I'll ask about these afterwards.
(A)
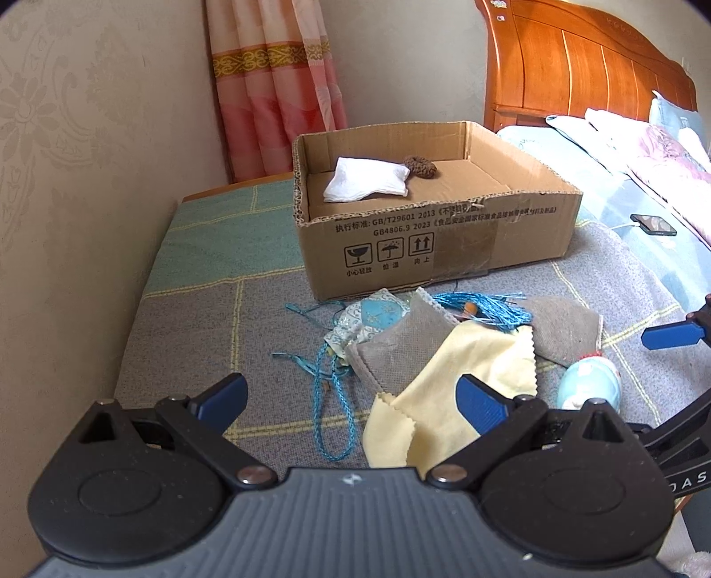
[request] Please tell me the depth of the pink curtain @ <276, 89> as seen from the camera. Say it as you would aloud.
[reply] Six hundred seventy-four millimetres.
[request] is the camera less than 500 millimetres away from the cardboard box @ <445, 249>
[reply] Yes.
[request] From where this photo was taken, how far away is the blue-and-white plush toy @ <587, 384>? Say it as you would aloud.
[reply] One hundred forty-eight millimetres.
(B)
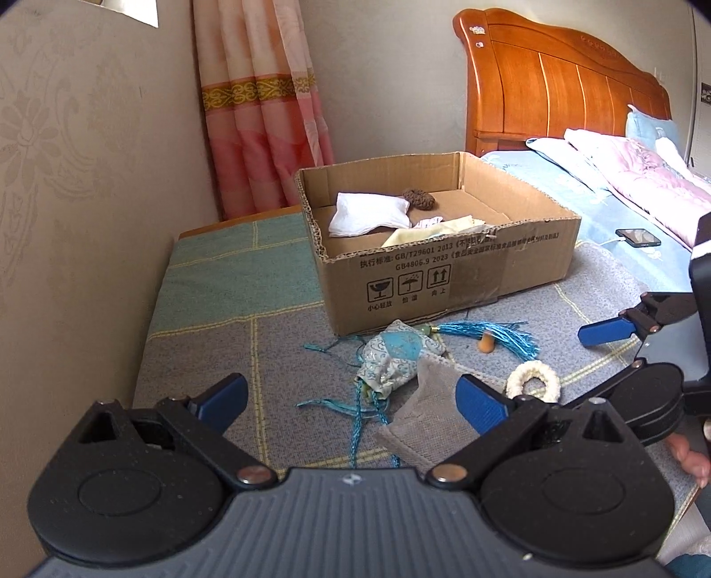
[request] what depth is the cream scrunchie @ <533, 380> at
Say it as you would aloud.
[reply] Two hundred ten millimetres.
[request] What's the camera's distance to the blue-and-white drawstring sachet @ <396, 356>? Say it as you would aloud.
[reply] Two hundred twenty-four millimetres.
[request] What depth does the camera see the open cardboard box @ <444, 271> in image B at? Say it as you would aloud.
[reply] Two hundred forty-seven millimetres.
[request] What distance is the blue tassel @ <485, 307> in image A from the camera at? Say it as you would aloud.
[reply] Two hundred nineteen millimetres.
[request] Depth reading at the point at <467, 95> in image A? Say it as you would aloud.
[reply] One thousand ninety-one millimetres.
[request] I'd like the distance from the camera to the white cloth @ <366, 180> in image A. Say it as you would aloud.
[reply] Three hundred sixty-one millimetres.
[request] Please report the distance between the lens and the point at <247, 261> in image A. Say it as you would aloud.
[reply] Three hundred sixteen millimetres.
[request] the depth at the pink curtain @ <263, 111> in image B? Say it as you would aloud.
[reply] Six hundred ninety-one millimetres.
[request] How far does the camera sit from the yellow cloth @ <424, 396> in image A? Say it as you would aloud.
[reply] One hundred eighty-one millimetres.
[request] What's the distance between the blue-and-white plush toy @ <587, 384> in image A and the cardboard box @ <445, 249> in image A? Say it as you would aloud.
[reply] One hundred forty-six millimetres.
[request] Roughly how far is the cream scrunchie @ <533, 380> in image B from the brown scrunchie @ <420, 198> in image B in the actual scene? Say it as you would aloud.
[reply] Two hundred seventy-four millimetres.
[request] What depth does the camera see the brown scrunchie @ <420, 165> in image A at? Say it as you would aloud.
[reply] Three hundred eighty-one millimetres.
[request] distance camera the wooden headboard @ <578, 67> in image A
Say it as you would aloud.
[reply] Eight hundred forty-seven millimetres.
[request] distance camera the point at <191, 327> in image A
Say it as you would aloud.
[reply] Two hundred fifty-nine millimetres.
